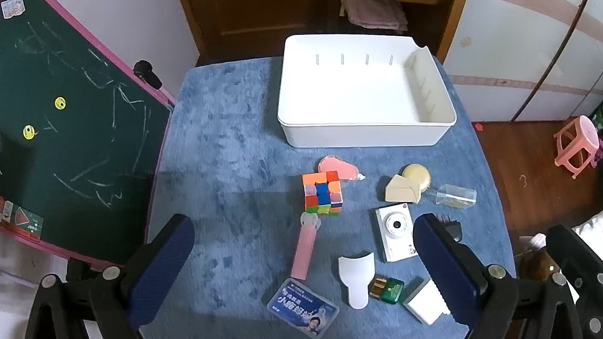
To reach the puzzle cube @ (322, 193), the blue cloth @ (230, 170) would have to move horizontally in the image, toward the right.
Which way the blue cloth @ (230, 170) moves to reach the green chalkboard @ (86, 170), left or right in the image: left.
